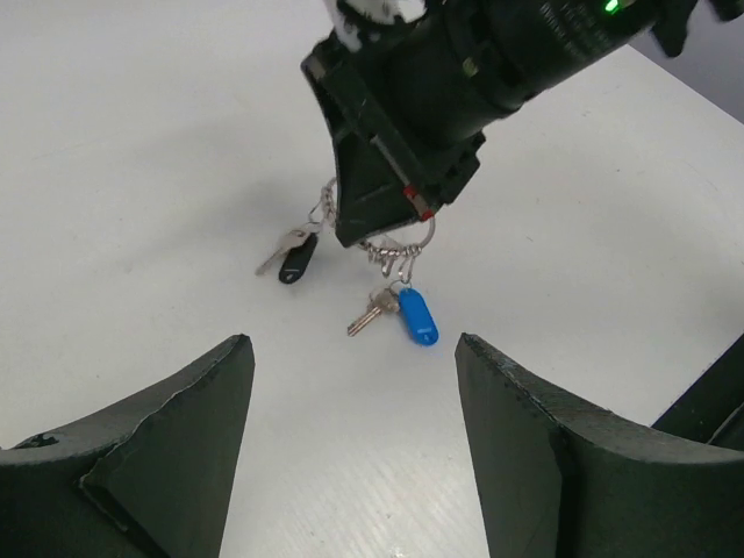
Horizontal alignment with the blue key at (x=420, y=322) requires moving which way, left or right? Reply in plain English.
Answer: I'm going with right.
Left or right: which way must the jaws travel to line up with the plain silver key at (x=383, y=305)? Reply in plain English.
Answer: I'd say right.
Distance from the jaw tips to the plain silver key at (x=383, y=305) along the approach axis? Reply in plain English.
Answer: Close to 14.9 cm.
